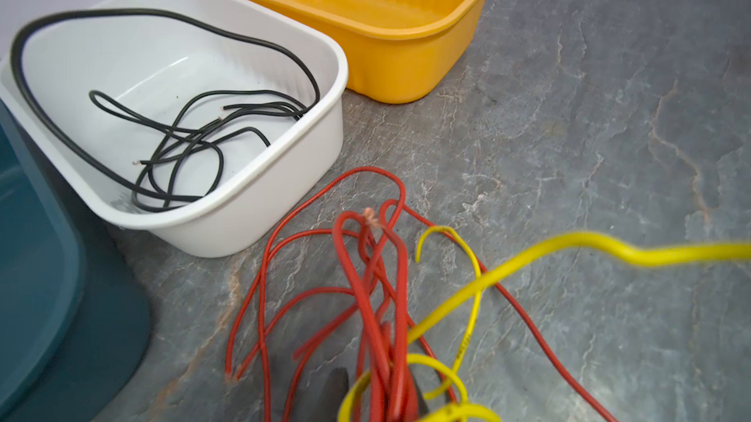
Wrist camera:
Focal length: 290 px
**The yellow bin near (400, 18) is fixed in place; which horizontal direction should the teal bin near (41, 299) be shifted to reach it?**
Right

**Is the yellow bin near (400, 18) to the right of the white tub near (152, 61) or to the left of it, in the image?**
Right

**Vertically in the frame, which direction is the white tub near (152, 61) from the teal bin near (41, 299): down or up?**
Up

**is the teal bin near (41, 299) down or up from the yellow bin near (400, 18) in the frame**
Down

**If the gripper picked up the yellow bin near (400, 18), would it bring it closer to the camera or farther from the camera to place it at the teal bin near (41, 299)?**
Closer

